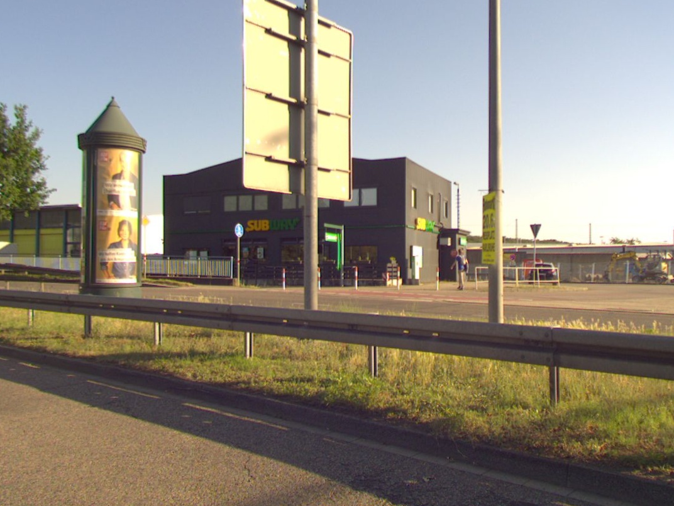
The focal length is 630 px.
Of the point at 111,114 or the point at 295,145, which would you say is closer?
the point at 295,145

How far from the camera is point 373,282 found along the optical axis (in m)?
34.3

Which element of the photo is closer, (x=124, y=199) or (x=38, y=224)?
(x=124, y=199)

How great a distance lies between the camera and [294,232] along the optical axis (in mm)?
39839

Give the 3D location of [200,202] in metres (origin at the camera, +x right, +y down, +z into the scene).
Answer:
(-9.21, -3.32, 43.09)

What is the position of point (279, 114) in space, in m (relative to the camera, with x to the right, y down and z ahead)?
(-0.91, -2.14, 10.07)

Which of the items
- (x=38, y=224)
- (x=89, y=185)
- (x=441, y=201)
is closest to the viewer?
(x=89, y=185)

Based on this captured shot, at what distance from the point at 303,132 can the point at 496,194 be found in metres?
3.85

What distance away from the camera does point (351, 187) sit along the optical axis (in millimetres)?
11362

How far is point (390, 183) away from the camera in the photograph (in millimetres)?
37050

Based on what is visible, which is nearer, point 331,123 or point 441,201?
point 331,123

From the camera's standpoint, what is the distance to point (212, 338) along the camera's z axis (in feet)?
33.7

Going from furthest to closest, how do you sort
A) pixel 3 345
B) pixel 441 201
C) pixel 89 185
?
pixel 441 201 → pixel 89 185 → pixel 3 345

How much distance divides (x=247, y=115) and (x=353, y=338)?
4.72 metres

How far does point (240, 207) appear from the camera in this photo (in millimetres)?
41824

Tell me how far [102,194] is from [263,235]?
957 inches

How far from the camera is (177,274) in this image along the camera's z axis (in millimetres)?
32480

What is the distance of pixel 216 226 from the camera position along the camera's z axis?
139 feet

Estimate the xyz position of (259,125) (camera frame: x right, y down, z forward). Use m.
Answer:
(-1.18, -1.90, 9.71)

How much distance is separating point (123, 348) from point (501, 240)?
5.39m

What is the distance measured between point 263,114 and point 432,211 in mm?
32997

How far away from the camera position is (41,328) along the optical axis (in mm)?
11454

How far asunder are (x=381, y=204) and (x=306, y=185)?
27269 millimetres
